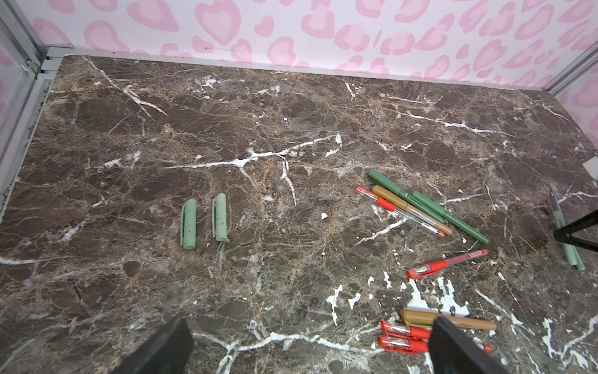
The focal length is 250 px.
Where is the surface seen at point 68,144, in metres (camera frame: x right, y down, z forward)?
(-0.298, -0.051, 0.338)

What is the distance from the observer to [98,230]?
29.8 cm

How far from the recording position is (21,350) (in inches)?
9.41

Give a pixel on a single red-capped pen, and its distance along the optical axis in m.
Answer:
(445, 263), 0.354 m

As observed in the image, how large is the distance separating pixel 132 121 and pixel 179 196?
0.450ft

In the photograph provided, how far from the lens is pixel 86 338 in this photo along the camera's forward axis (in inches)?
9.90

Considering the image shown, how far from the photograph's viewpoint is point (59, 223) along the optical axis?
0.294 m

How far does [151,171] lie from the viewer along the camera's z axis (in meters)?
0.344

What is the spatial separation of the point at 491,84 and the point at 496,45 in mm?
96

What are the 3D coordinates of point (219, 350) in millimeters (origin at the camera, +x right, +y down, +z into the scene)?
(-82, 160, 266)

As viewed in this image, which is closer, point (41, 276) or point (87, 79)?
point (41, 276)

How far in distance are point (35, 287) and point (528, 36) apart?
0.939 meters

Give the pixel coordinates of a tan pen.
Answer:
[459, 323]

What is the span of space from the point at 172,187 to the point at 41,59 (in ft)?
1.037

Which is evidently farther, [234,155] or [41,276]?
[234,155]

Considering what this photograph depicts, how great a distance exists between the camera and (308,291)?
0.310 meters

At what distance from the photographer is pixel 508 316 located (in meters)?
0.345

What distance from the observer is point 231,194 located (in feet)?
1.151

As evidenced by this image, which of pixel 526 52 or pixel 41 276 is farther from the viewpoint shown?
pixel 526 52
